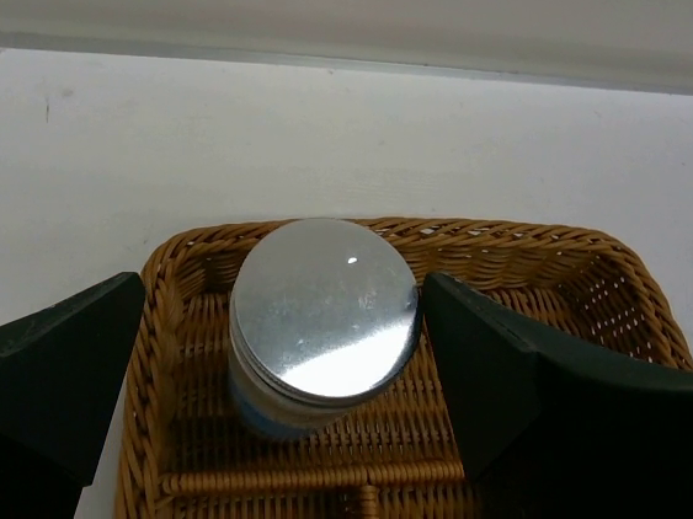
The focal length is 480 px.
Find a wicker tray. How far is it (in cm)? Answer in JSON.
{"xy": [164, 466], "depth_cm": 21.3}
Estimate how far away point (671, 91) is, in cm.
48.1
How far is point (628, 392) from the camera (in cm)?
5.8
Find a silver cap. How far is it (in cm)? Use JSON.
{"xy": [325, 322], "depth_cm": 14.0}
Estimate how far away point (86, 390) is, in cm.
11.1
